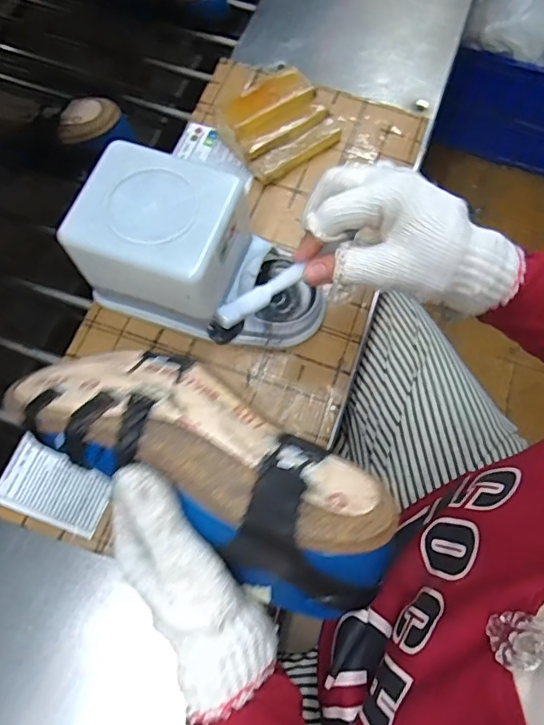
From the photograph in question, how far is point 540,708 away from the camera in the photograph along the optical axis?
0.163 m

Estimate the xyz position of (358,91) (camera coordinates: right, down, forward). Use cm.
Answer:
(9.6, -29.8, 55.7)

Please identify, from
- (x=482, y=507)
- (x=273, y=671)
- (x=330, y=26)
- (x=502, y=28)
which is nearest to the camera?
(x=482, y=507)

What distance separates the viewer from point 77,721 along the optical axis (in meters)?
0.358

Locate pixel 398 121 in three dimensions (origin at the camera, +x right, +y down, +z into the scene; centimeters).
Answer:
(13.5, -25.6, 53.4)

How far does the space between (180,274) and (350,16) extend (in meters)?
0.448

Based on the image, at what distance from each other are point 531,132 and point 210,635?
5.092ft

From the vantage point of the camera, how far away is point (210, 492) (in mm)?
269

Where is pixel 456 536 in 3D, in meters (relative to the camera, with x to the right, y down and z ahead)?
(0.096, 0.090, 0.258)

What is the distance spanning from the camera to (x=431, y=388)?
0.518 meters

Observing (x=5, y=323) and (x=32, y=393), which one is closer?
(x=32, y=393)

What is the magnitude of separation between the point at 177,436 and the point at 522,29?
1.355 metres

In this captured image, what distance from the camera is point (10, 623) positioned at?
1.254ft

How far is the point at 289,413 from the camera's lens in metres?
0.422

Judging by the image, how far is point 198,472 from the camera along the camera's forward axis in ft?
0.885

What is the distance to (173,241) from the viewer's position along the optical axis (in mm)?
357

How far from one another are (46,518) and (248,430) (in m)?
0.208

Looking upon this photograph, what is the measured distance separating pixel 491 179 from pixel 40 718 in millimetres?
1624

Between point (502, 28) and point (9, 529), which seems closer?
point (9, 529)

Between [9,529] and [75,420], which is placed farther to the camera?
[9,529]

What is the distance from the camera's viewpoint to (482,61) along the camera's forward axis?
1232 mm

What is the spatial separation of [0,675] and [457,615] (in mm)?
331

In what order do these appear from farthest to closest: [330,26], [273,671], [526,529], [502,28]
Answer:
1. [502,28]
2. [330,26]
3. [273,671]
4. [526,529]
